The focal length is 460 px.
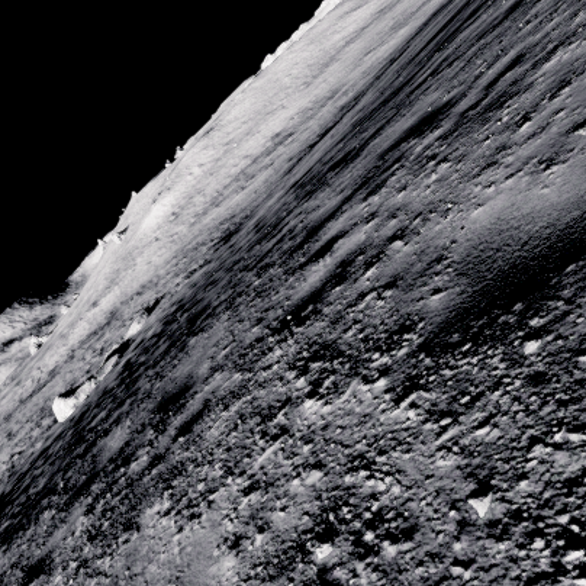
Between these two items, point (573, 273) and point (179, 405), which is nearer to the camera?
point (573, 273)

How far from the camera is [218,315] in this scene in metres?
7.08

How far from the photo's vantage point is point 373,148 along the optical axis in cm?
664

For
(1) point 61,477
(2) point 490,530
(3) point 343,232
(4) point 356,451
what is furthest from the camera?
(1) point 61,477

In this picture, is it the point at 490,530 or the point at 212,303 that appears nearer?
the point at 490,530

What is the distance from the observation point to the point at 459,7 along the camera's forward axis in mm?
12383

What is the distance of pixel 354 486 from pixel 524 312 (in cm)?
86

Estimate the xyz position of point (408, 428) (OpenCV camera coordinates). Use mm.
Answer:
(415, 474, 1691)

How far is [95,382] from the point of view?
2593cm

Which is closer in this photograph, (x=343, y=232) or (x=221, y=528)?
(x=221, y=528)

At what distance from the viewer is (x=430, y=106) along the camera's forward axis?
5492mm

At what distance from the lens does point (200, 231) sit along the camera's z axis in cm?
4707

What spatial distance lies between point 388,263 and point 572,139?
1.24m

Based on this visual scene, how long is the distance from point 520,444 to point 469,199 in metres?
1.70

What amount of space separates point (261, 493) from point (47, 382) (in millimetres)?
59819

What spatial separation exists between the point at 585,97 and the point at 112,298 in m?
67.1

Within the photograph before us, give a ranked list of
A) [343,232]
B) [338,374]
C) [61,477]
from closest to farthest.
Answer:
[338,374] → [343,232] → [61,477]

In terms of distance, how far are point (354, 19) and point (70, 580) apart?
251ft

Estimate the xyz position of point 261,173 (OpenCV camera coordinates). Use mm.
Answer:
(-2890, -11472, 43150)

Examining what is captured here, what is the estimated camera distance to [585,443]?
1117 mm

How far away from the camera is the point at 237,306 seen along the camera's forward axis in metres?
6.29

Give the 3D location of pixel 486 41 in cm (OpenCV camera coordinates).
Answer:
(249, -325, 557)

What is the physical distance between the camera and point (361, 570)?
144 centimetres
